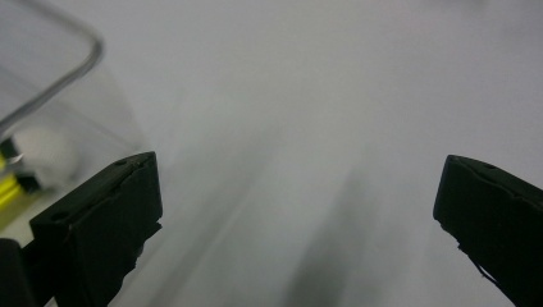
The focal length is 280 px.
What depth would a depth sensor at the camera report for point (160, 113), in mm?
Depth: 161 millimetres.
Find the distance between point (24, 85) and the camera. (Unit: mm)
Looks like 162 millimetres.
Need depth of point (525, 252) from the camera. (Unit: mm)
Around 61 millimetres.
